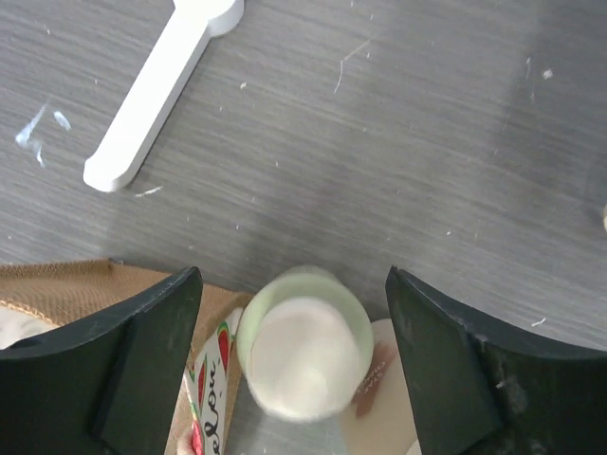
Along the viewing direction, how far away is the point at x=440, y=299? Reply in plain English.
I'd estimate 0.108 m.
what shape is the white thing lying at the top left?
it's a long, straight bar with a rounded end.
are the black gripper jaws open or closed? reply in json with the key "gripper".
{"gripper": "open"}
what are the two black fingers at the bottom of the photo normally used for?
they're used for gripping and picking up objects.
